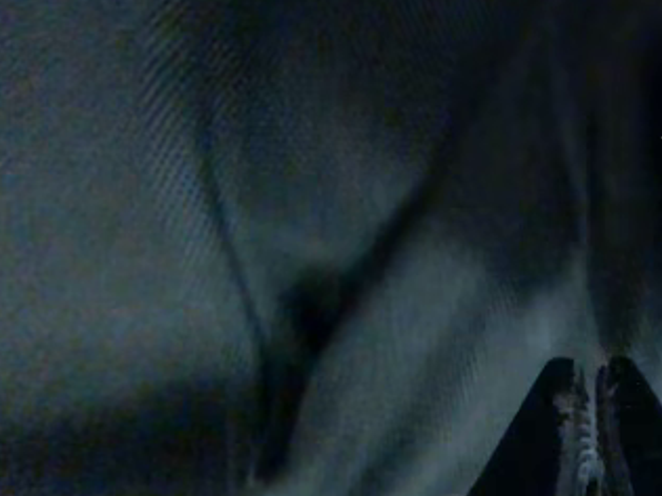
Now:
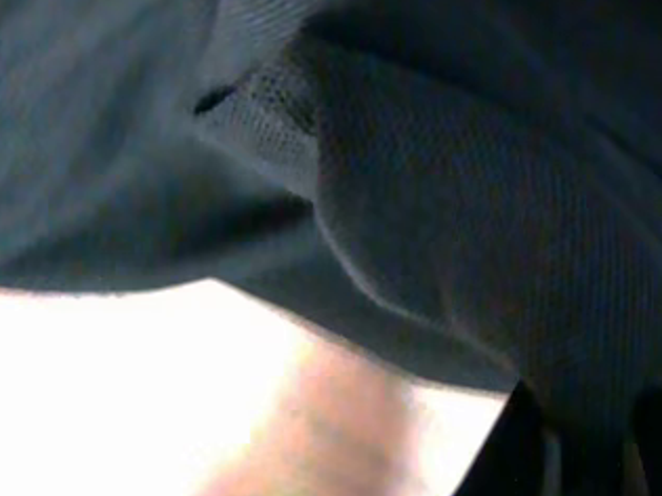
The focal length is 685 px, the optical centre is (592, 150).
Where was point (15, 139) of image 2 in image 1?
out of view
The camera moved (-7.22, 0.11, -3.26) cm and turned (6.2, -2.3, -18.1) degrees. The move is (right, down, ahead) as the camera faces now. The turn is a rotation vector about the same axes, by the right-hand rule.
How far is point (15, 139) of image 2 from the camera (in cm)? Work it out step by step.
Same point in image 1: out of view, so can't triangulate
Depth ≈ 13.4 cm
